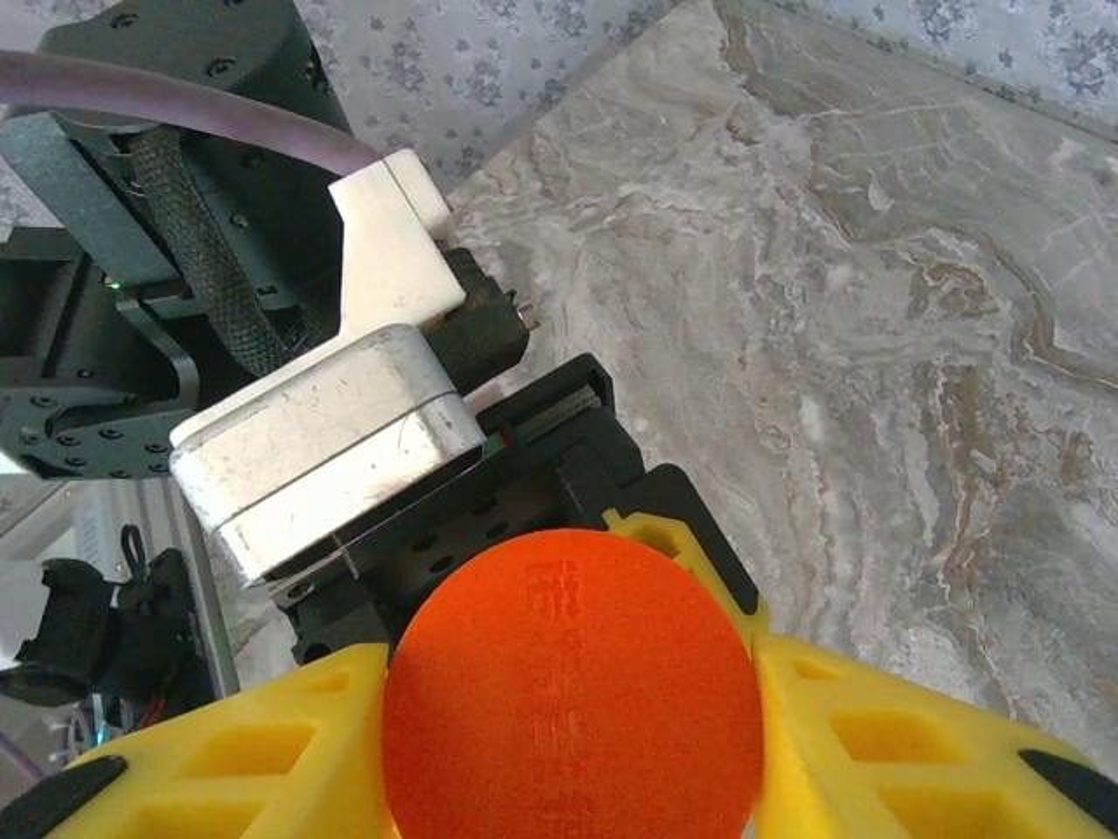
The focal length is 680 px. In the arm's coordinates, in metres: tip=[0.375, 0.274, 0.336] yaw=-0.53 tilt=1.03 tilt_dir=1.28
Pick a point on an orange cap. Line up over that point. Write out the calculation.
Orange cap: at (572, 698)
Where the gripper would land: (569, 678)
Error right in the image: about 0.004 m
Error up in the image: about -0.005 m
Image right, in the arm's axes = (cos(yaw), sin(yaw)) = (cos(-0.53), sin(-0.53)) = (0.863, -0.506)
Image up, in the arm's axes = (-sin(yaw), cos(yaw)) = (0.506, 0.863)
Move = error right * image right + error up * image up = 0.004 * (0.863, -0.506) + (-0.005) * (0.506, 0.863) = (0.001, -0.006) m
Goal = tip + move = (0.375, 0.274) + (0.001, -0.006) = (0.376, 0.268) m
Length of the move = sqrt(0.001^2 + (-0.006)^2) = 0.006 m
Lined up before the move (within 0.02 m)? 0.006 < 0.02, so yes
